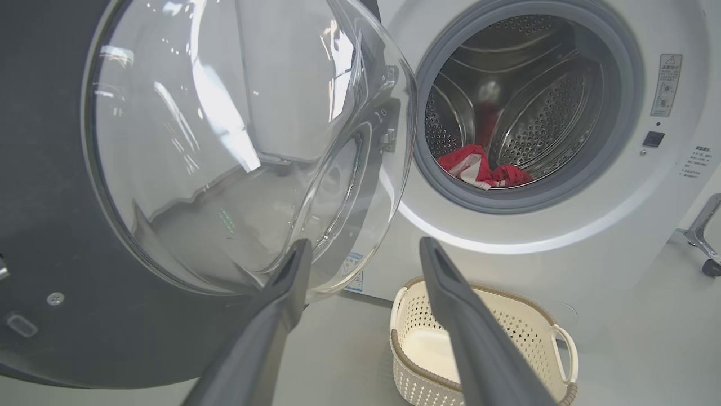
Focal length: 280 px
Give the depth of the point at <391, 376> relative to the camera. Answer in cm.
It's 49.0cm away.
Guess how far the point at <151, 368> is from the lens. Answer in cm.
17.1cm or so.
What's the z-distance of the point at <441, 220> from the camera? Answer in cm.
The camera is 50.0cm from the point at <441, 220>.
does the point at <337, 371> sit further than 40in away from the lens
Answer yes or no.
no
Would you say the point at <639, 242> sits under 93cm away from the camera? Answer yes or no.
yes
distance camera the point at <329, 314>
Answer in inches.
23.5in from the camera.
